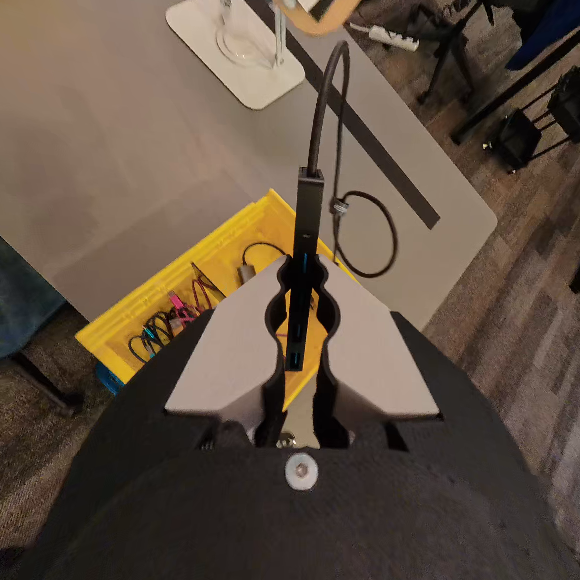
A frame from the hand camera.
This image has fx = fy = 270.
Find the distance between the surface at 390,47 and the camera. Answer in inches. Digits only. 62.9
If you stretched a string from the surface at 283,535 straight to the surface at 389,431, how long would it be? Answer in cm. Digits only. 3.0
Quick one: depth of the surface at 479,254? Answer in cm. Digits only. 154.8
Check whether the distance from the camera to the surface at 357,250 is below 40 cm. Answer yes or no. No
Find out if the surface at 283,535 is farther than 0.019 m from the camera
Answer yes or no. Yes
